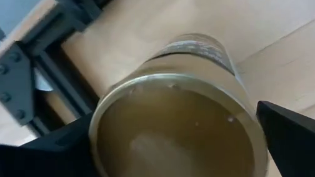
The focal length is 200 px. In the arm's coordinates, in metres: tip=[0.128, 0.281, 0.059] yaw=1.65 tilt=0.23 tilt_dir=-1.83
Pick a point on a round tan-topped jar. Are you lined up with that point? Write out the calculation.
Round tan-topped jar: at (177, 129)
Where the gripper would land: (185, 109)
Error right in the image ≈ 0.002 m
Error up in the image ≈ 0.011 m (measured parallel to the ground, though from here the point appears below the landing spot)
Image right, in the arm's axes = (cos(yaw), sin(yaw)) = (cos(1.65), sin(1.65)) = (-0.079, 0.997)
Image up, in the arm's axes = (-sin(yaw), cos(yaw)) = (-0.997, -0.079)
Move = error right * image right + error up * image up = 0.002 * (-0.079, 0.997) + 0.011 * (-0.997, -0.079) = (-0.011, 0.001) m
Target = tip + move = (0.128, 0.281) + (-0.011, 0.001) = (0.117, 0.282) m
Distance to move = sqrt((-0.011)^2 + 0.001^2) = 0.011 m
Lined up (within 0.02 m)? 0.011 < 0.02, so yes
